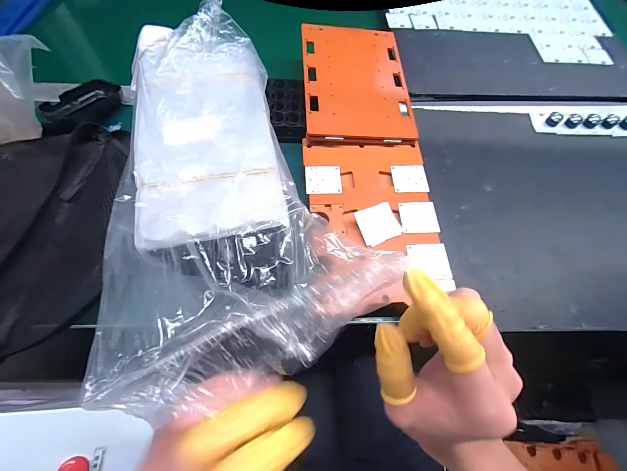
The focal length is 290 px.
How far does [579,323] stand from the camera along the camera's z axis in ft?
1.162

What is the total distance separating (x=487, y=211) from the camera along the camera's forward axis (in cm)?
41.0

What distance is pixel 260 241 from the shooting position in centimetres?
19.2

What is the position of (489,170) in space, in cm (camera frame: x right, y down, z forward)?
(27.1, -10.0, 44.4)

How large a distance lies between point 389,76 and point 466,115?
158 mm

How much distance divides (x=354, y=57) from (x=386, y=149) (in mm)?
174

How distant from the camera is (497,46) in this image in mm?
560

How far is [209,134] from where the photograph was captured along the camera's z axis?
0.745 feet

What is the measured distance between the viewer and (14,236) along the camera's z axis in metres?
0.334

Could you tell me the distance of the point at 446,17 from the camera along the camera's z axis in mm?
583

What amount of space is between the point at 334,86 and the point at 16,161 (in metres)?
0.424

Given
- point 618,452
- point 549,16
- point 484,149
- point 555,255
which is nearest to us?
point 555,255

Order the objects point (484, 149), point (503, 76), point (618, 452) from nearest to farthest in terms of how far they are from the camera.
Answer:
point (484, 149) < point (503, 76) < point (618, 452)

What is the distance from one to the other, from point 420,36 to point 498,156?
0.928 ft

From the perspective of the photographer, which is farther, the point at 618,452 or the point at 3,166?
the point at 618,452

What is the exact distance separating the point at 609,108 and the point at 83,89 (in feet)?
2.795

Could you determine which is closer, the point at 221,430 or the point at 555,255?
the point at 221,430

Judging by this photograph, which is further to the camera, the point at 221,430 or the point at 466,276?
the point at 466,276

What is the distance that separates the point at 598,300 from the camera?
377 millimetres

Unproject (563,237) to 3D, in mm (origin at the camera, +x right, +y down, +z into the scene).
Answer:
(341, 3, 393)

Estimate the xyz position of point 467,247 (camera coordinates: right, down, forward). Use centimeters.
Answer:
(20.7, 1.6, 38.8)

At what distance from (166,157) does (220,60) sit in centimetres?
11.2

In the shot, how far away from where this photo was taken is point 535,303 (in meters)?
0.368
